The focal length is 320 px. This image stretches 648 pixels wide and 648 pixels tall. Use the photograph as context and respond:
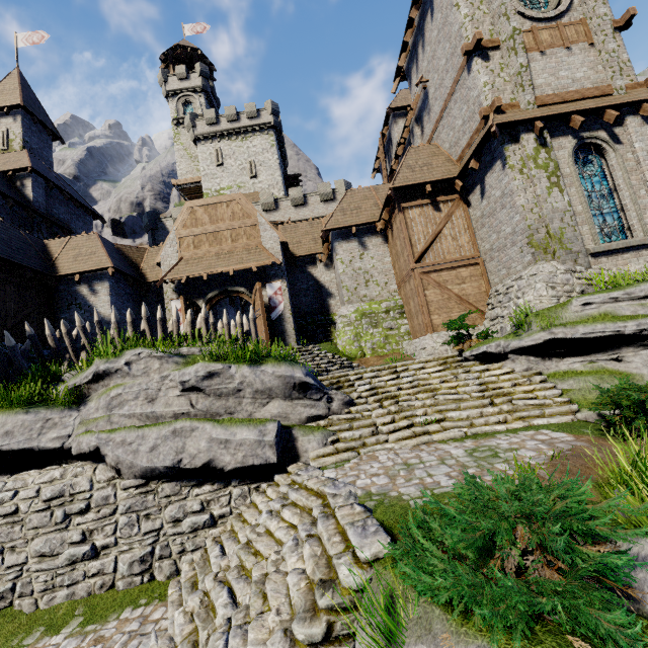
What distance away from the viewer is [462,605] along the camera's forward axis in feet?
8.61

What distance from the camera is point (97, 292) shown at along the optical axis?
668 inches

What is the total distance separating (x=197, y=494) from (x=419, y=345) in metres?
9.58

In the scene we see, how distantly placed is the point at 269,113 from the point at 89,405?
140ft

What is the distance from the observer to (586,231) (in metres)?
11.1

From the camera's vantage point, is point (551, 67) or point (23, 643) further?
point (551, 67)

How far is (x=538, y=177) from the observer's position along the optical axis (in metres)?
11.2

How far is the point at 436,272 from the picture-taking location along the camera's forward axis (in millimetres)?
13953

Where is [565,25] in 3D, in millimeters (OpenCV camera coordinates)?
(9177, -11331, 12312)

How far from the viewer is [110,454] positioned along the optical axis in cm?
747

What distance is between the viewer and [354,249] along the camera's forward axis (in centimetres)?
1728

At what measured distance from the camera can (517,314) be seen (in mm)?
10297

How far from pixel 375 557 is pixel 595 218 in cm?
1357

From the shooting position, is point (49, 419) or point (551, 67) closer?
point (49, 419)

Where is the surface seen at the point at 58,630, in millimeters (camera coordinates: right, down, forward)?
(-5223, 6019, 6367)

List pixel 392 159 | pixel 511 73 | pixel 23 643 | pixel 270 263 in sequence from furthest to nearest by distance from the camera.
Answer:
pixel 392 159 > pixel 270 263 > pixel 511 73 > pixel 23 643

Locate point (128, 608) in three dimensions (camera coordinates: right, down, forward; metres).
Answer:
(-4.04, 5.86, 6.68)

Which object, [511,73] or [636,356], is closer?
[636,356]

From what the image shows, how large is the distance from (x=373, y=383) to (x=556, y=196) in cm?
890

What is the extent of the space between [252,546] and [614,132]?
56.1 feet

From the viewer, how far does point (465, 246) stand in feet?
46.4

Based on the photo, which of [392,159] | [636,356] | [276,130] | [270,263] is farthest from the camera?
[276,130]

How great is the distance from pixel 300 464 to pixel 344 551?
3951 mm
